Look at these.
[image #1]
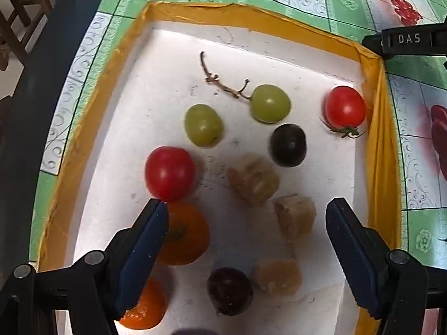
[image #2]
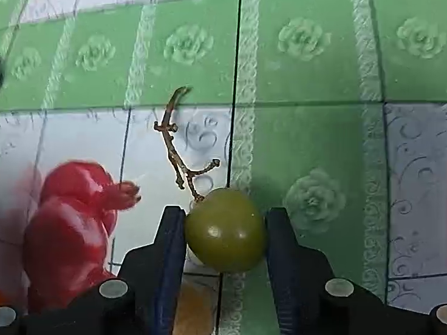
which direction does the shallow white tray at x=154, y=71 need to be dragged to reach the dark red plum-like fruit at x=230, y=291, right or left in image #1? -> Right.
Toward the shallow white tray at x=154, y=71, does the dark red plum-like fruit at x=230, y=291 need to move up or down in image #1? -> Up.
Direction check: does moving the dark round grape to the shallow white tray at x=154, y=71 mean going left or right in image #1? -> Left.
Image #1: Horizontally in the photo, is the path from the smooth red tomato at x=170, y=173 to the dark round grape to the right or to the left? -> Right.
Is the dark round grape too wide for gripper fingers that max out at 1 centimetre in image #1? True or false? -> True.
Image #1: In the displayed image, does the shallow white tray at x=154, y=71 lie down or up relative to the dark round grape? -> Up.
